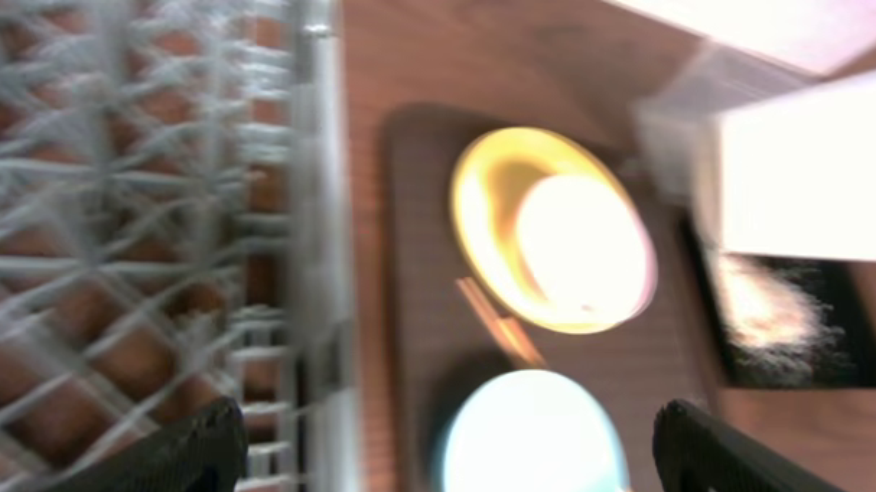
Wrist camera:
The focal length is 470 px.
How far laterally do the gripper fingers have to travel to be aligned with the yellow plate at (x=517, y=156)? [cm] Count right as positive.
6.2

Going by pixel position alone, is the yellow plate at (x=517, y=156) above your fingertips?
yes

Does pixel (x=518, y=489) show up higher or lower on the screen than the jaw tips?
lower

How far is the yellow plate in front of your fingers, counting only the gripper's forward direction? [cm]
33.5

